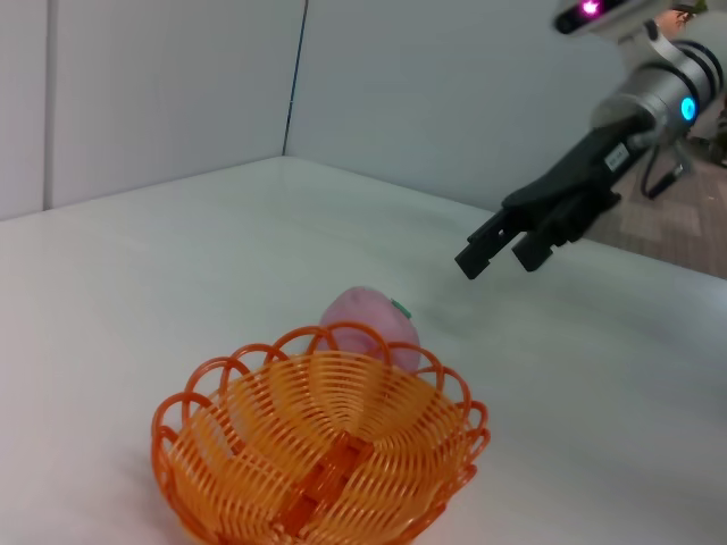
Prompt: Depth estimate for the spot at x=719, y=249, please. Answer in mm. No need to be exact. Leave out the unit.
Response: 2776

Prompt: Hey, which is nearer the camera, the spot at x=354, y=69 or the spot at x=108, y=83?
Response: spot at x=108, y=83

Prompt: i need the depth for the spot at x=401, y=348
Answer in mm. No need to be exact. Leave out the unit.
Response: 371

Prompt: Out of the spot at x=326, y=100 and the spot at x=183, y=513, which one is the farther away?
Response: spot at x=326, y=100

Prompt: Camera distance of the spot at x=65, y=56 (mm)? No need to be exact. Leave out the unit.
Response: 506

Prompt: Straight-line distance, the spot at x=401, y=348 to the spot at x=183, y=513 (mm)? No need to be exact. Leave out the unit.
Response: 167

